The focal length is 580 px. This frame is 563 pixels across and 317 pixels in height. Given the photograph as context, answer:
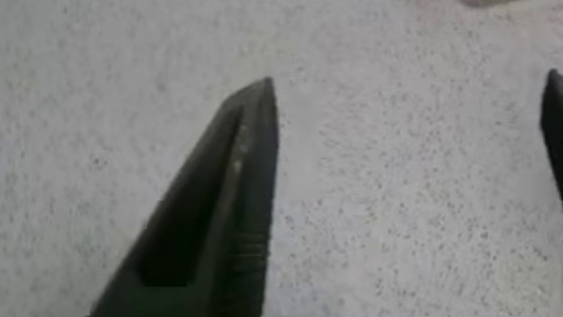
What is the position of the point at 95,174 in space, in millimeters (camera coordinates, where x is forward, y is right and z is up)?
(488, -145, -12)

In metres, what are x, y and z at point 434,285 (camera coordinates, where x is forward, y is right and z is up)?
(0.428, 0.116, -0.095)

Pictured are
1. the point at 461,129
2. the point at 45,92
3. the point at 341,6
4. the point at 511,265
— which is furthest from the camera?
the point at 341,6

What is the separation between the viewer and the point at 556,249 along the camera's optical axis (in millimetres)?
435

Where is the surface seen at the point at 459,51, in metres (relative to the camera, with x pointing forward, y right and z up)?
(0.533, 0.172, 0.103)

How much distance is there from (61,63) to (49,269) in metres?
0.192

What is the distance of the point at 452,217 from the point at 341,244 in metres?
0.092

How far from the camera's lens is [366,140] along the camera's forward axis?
1.612 ft

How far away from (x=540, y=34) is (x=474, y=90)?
0.104 m

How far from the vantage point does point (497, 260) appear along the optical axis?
43.4cm

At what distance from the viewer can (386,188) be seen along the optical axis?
1.536 feet

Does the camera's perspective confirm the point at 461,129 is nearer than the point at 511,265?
No

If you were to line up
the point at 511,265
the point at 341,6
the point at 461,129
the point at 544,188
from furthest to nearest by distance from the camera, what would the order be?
1. the point at 341,6
2. the point at 461,129
3. the point at 544,188
4. the point at 511,265

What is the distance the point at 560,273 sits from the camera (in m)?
0.425

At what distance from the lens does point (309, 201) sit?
46.7 centimetres

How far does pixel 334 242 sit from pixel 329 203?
0.033 metres

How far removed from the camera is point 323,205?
464 millimetres

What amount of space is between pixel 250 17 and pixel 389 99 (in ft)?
0.531

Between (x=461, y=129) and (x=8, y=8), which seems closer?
(x=461, y=129)

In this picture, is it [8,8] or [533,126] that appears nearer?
[533,126]

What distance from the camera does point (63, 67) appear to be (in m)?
0.544

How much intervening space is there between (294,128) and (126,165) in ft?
0.458

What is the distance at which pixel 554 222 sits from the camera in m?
0.445
